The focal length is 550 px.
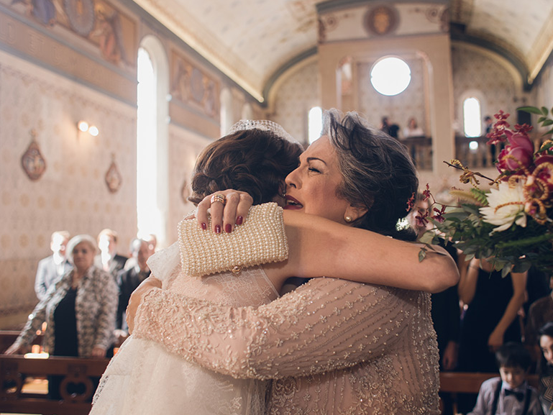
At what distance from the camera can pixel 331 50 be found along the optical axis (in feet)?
56.1

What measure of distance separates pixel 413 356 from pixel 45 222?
9.24 m

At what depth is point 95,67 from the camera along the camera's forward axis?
447 inches

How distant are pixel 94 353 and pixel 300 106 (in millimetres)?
17900

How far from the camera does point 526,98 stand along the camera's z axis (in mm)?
20088

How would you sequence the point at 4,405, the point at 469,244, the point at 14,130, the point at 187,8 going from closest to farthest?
1. the point at 469,244
2. the point at 4,405
3. the point at 14,130
4. the point at 187,8

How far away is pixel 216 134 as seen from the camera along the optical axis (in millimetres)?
17684

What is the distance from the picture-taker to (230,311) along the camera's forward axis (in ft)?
4.81

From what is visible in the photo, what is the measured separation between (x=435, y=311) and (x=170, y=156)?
11.4 m

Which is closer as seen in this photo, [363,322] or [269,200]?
[363,322]

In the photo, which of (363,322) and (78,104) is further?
(78,104)

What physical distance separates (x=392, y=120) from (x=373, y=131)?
62.8 feet

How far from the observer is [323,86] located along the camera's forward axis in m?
16.7

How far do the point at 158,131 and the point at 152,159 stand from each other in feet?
2.36

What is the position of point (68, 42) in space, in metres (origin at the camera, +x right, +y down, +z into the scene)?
(-3.87, -3.08, 10.55)

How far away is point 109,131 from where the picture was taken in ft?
38.7

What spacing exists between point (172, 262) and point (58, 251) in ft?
21.4

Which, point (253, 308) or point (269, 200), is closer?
point (253, 308)

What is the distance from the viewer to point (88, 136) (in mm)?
11042

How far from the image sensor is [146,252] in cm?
682

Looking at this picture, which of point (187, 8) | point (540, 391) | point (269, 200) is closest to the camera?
point (269, 200)

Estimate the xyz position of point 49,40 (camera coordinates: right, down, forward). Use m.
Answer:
(-4.00, -2.95, 10.02)

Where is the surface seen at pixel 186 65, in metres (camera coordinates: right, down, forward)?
(-2.48, -3.93, 15.48)
